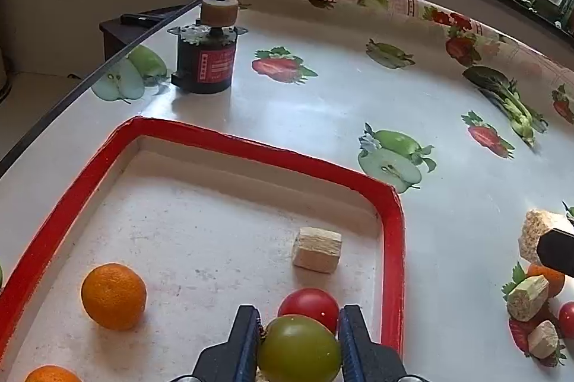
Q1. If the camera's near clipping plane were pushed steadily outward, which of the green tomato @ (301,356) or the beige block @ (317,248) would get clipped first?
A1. the green tomato

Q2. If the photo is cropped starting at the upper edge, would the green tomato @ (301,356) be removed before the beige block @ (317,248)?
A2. no

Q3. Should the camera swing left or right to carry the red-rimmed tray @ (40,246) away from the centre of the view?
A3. right

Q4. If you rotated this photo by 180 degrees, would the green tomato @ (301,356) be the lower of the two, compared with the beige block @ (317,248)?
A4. no

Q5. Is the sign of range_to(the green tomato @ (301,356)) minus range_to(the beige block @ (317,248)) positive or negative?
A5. negative

